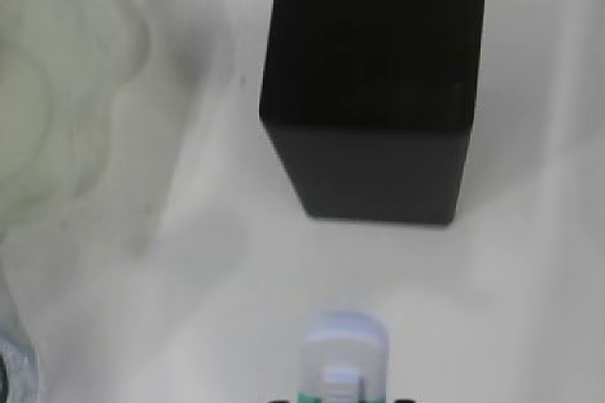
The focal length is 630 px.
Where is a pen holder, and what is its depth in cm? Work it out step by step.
Position in the image: (373, 118)
Edge pixels: (259, 99), (473, 114)
Span in the image = √((473 - 259)² + (114 - 99)²) = 215 px
Physical span ≈ 7.4 cm
Distance from the camera = focal length · physical span / span in the image = 630 · 7.4 / 215 = 21.7 cm
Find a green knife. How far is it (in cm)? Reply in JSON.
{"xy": [345, 356], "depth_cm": 10.5}
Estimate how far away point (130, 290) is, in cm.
32.6
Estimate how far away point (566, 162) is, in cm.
31.3
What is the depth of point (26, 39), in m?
0.357
